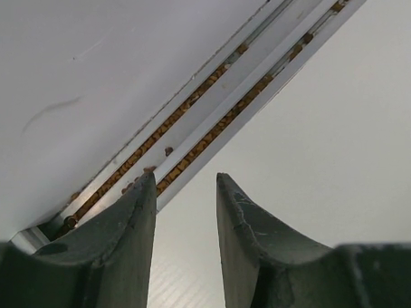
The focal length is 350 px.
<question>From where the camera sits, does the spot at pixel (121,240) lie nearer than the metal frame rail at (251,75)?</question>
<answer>yep</answer>
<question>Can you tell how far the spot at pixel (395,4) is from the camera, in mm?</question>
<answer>I'd estimate 292 millimeters.</answer>
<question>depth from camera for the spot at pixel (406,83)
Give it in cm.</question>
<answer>Around 28.9 centimeters.</answer>
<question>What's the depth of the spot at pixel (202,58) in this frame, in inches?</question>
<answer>It's roughly 12.7 inches from the lens.</answer>
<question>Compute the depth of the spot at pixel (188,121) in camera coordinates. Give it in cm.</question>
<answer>Its depth is about 33.8 centimeters.</answer>
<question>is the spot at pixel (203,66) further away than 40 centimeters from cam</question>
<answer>nope</answer>
